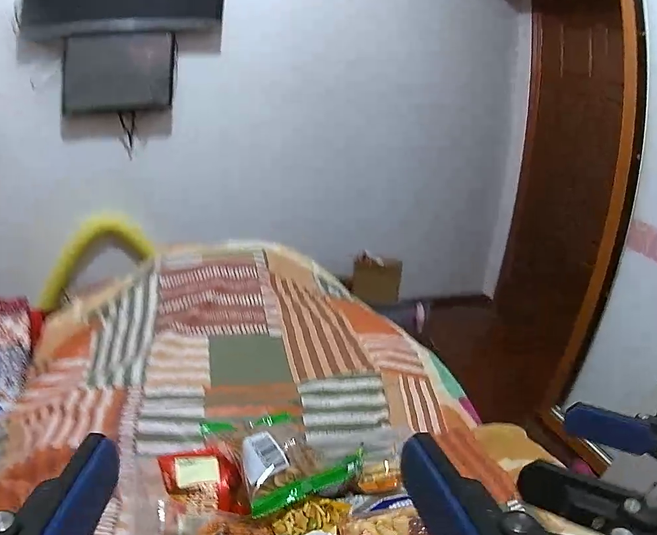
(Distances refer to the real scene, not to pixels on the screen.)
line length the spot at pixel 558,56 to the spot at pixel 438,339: 69 inches.
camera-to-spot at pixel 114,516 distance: 11 inches.
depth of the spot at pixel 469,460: 16 inches.
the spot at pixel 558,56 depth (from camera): 71 inches.
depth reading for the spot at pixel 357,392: 20 inches.
